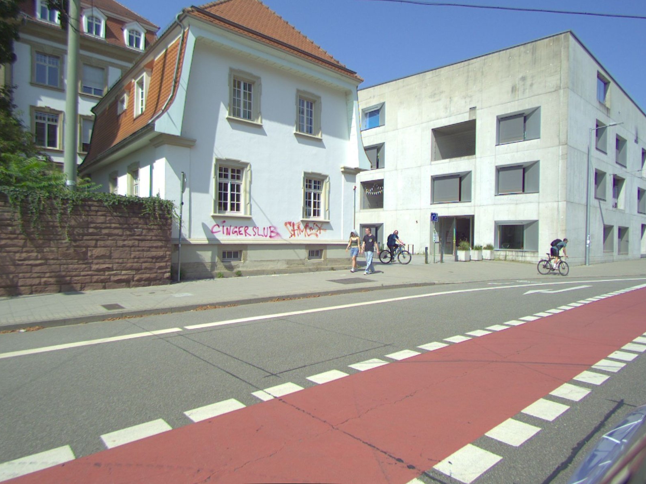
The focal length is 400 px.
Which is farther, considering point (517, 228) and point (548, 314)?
point (517, 228)

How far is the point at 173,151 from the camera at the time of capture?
12.1m

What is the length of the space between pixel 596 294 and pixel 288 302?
8.73 m

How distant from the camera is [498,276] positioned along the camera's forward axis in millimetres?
17014

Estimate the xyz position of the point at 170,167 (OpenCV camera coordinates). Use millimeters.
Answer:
(-4734, -2243, 12107)

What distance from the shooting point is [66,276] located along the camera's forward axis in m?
9.48

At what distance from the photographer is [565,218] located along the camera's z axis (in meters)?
25.0

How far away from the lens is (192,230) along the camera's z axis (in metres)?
12.7

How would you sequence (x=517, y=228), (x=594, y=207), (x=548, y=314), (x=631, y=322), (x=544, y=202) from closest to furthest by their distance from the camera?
(x=631, y=322) < (x=548, y=314) < (x=544, y=202) < (x=594, y=207) < (x=517, y=228)

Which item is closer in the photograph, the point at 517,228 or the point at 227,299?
the point at 227,299

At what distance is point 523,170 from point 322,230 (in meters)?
17.1

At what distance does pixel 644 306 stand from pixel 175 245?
39.8 feet

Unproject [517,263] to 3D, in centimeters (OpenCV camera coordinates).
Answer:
(1112, 117, 2399)

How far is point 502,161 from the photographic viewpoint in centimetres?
2765

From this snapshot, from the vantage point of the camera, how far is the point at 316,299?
33.4ft

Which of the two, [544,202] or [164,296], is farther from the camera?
[544,202]

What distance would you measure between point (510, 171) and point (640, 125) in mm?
17351

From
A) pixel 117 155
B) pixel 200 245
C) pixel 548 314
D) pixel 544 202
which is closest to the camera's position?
pixel 548 314

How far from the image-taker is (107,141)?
17481 millimetres

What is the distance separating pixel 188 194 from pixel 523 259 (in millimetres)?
22243

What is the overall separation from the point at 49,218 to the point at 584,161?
1145 inches

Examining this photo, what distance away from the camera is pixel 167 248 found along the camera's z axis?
36.8 ft

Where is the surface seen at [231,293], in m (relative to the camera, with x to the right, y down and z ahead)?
(-2.31, 1.26, 9.94)
